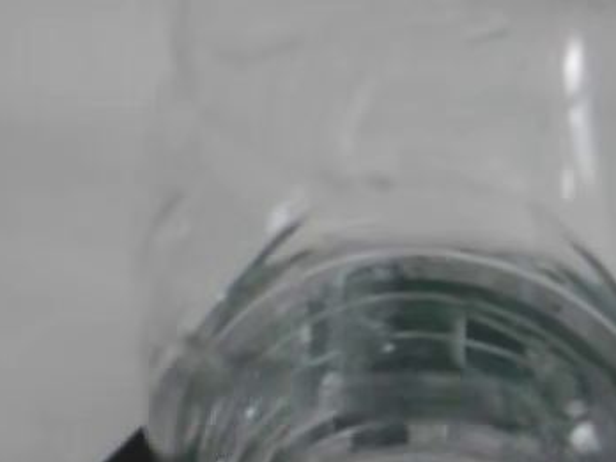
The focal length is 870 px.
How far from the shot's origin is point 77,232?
0.297 m

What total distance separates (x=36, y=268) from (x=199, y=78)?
0.137 meters

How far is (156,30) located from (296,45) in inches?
3.44

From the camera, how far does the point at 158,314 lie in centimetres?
26.0

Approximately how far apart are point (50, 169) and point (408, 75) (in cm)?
15.3

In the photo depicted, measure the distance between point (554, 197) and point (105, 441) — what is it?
177 millimetres

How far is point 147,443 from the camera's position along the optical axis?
4.09 inches

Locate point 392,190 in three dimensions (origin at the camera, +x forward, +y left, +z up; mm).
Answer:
(313, -30, 15)

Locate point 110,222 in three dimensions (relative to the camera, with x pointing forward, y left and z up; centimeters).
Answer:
(30.2, 6.5, 0.3)

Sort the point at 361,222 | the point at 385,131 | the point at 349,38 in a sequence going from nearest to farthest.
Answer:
the point at 361,222
the point at 385,131
the point at 349,38

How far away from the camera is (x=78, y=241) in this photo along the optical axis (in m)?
0.293

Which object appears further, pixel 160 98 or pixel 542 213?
pixel 160 98

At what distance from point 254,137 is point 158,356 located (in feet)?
0.418

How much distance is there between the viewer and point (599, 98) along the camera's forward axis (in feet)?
1.225

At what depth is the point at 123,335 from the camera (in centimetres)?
25.2

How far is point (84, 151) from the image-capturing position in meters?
0.345

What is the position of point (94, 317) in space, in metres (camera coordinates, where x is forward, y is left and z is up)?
(0.260, 0.060, -0.025)

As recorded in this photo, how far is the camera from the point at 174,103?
0.377 metres

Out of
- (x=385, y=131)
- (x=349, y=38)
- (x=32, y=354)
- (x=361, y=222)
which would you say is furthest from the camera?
(x=349, y=38)

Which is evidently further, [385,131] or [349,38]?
[349,38]

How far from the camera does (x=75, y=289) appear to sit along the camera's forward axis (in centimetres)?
27.1

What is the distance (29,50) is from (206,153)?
14.3 cm

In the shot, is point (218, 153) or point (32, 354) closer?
point (32, 354)
